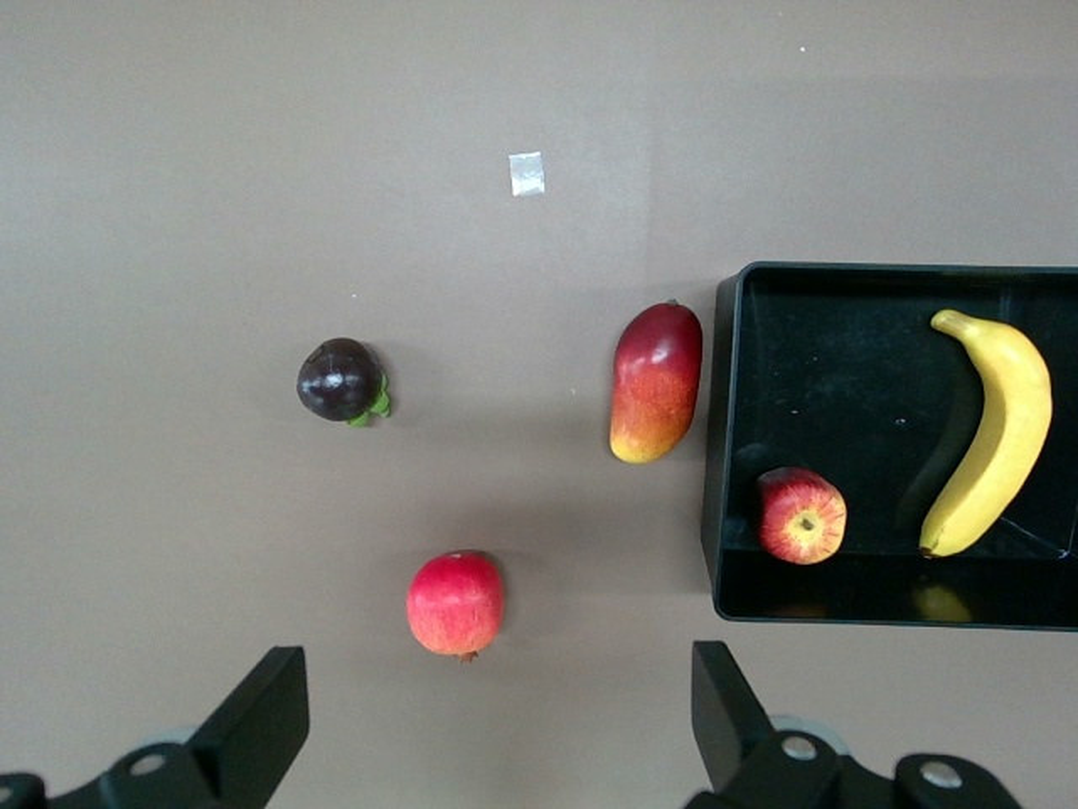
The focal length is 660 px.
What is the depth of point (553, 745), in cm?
58.4
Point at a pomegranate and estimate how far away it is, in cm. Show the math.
Position in the image: (453, 604)
Opposite edges: (456, 551), (456, 656)
Apparent size = 656 − 551 = 105 px
Real size ≈ 7.9 cm
Depth = focal length × real size / apparent size = 660 × 7.9 / 105 = 49.7 cm
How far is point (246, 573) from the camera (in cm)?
56.2
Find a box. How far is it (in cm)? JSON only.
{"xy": [859, 369], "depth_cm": 50.3}
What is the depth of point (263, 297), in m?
0.512
